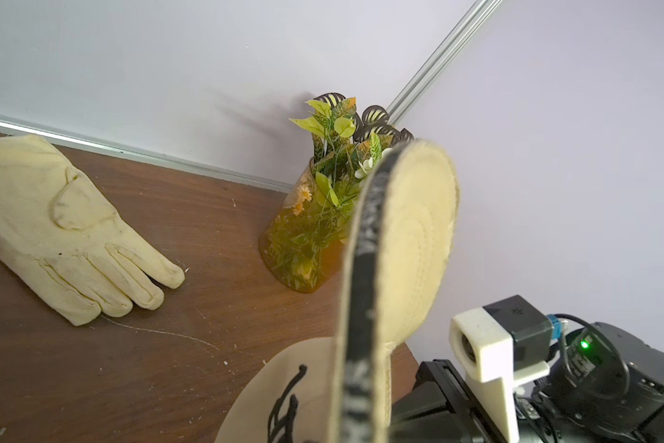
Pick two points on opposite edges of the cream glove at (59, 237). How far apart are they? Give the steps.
Physical span ≈ 13.3 cm
Endpoints: (20, 277), (102, 194)
Span in the image = √((102 − 20)² + (277 − 194)²) = 117 px
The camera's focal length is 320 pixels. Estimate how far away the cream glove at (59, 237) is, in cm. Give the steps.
Distance from the camera = focal length × physical span / span in the image = 320 × 13.3 / 117 = 36.4 cm
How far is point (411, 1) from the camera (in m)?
0.535
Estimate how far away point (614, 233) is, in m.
0.510
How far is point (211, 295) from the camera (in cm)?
43.4
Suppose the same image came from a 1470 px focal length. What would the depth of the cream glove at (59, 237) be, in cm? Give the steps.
Distance from the camera = focal length × physical span / span in the image = 1470 × 13.3 / 117 = 167.1 cm
